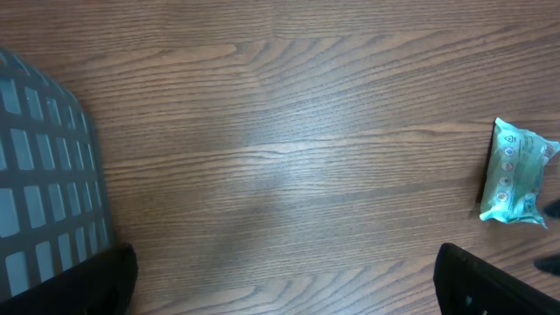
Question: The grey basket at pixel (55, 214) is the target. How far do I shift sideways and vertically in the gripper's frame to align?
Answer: left 6.2 inches, down 2.0 inches

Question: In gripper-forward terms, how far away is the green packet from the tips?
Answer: 9.9 inches

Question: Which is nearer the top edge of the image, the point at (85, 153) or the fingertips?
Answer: the point at (85, 153)

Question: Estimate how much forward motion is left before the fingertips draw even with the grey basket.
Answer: 3.5 inches

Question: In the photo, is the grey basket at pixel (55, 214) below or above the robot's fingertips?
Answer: above

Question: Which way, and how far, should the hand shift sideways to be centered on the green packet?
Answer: right 12.0 inches

